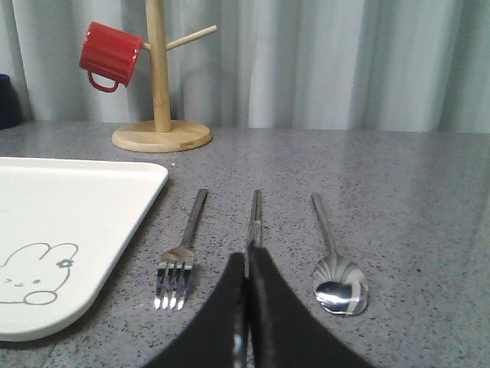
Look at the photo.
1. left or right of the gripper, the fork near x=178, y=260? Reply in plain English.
With the gripper as reference, the fork near x=178, y=260 sits to the left.
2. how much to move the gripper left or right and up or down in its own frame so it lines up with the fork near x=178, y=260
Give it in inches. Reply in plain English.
To line the gripper up with the fork near x=178, y=260 in its own frame, it should move 2.0 inches to the left and 3.1 inches down.
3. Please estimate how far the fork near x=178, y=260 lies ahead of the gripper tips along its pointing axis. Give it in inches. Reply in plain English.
Counting only the direction the gripper points, the fork near x=178, y=260 is ahead of the jaw tips by 5.2 inches.
